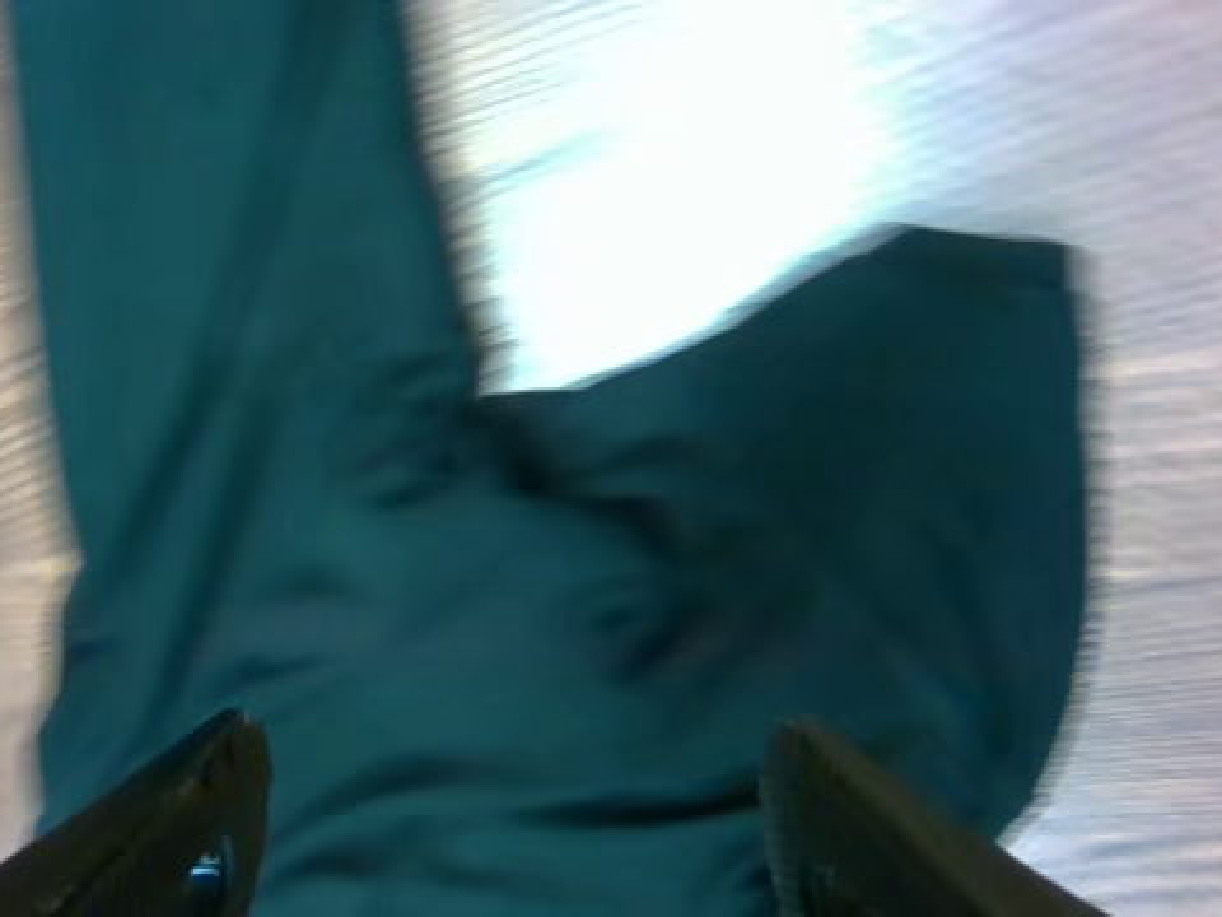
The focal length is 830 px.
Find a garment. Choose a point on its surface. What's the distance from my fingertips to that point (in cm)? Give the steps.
Where the fingertips would meet: pixel (510, 758), depth ≈ 9.5 cm
Garment: pixel (515, 594), depth ≈ 32.5 cm
Forward = object depth − fingertip depth = 32.5 − 9.5 = 23.0 cm
Right of the fingertips ≈ 0.2 cm
Down from the fingertips ≈ 2.0 cm
Distance = √(forward² + right² + down²) = √(23.0² + 0.2² + 2.0²) = 23.1 cm
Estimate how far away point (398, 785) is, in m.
0.354
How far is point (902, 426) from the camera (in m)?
0.275
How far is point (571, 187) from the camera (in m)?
0.290
